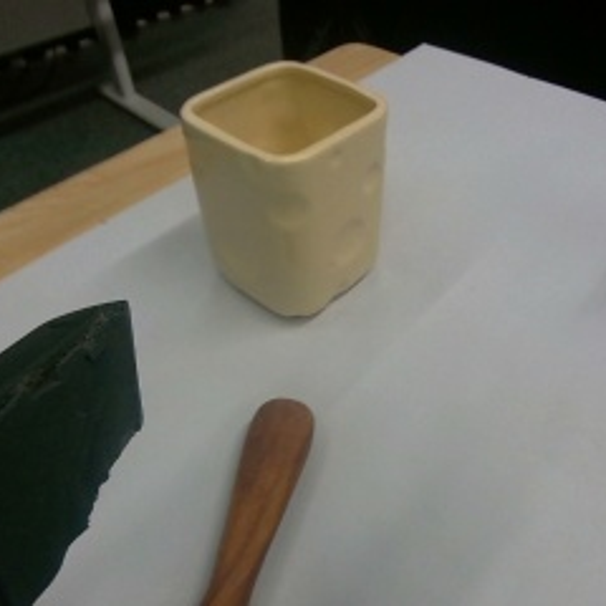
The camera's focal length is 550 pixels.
Does the cup measure wider than 5 cm? True or false? true
In screen terms, is the cup up or down from the handle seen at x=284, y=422? up
